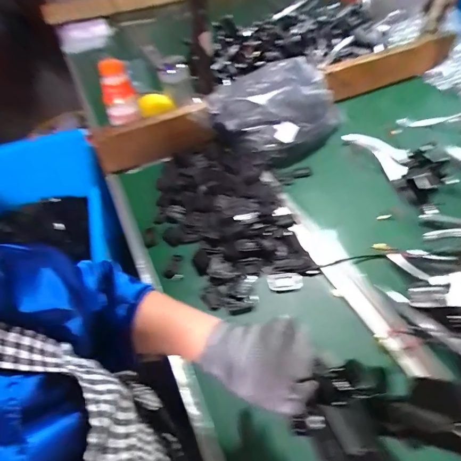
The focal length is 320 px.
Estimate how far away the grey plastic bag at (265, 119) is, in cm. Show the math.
Opposite edges: (218, 135), (328, 86)
True span ≈ 26.2 cm
Span in the image = √((328 - 218)² + (135 - 86)²) = 120 px
Depth = focal length · true span / span in the image = 320 · 26.2 / 120 = 69.9 cm
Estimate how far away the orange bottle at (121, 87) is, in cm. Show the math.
Opposite edges: (109, 58), (125, 123)
True span ≈ 14.5 cm
Span in the image = √((125 - 109)² + (123 - 58)²) = 67 px
Depth = focal length · true span / span in the image = 320 · 14.5 / 67 = 69.3 cm
